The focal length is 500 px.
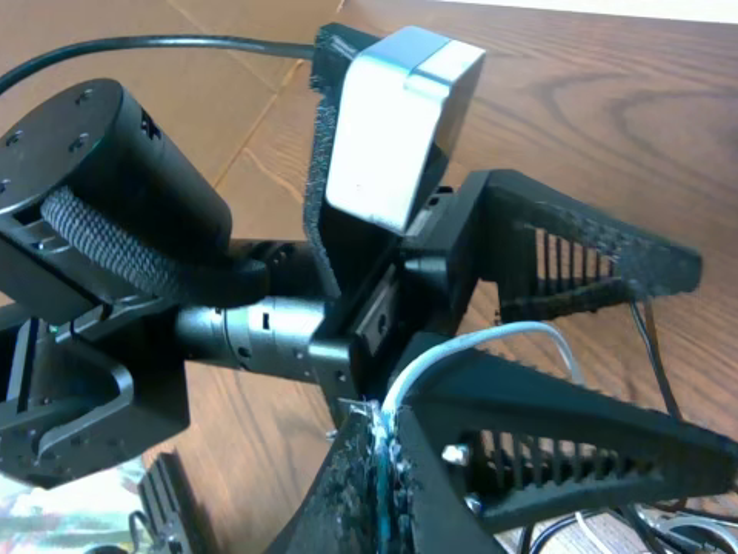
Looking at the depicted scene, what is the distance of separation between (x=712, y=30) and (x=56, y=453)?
0.568 meters

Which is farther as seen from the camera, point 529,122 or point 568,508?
point 529,122

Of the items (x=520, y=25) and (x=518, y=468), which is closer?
(x=518, y=468)

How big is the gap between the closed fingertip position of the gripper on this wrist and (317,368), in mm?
44

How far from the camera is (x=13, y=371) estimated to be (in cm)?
19.5

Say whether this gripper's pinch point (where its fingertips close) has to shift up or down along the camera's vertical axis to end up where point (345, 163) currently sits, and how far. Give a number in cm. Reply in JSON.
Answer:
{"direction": "up", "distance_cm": 6.4}

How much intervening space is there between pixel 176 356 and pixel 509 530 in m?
0.142

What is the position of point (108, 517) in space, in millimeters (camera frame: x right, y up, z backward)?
(-596, -550, -1137)

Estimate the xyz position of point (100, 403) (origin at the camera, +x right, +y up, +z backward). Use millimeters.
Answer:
(-102, -48, -189)

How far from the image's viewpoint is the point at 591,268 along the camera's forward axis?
0.197 m

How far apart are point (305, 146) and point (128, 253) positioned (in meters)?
0.667

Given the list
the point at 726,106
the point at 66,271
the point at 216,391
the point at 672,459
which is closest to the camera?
the point at 672,459

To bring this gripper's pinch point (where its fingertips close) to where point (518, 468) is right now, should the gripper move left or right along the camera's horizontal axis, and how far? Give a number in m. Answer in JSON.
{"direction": "right", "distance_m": 0.040}

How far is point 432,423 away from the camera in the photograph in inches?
4.53

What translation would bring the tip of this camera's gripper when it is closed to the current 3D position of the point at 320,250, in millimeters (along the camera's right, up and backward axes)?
(-14, 42, -54)

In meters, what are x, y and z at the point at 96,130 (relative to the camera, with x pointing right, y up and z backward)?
(-0.078, 0.042, -0.141)

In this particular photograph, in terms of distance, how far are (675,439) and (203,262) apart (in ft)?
0.467

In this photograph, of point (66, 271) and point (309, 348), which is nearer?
point (309, 348)

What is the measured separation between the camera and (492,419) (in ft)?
0.377

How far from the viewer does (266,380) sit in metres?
0.632

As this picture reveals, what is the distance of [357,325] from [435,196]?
7.4 cm

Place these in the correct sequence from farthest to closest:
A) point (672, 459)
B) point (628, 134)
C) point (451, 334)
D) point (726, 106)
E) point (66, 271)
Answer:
point (628, 134) → point (726, 106) → point (451, 334) → point (66, 271) → point (672, 459)

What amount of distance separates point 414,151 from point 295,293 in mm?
73

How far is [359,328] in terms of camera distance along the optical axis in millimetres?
137

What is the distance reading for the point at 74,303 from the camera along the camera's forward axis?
0.553 feet

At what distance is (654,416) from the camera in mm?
114

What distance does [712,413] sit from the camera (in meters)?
0.334
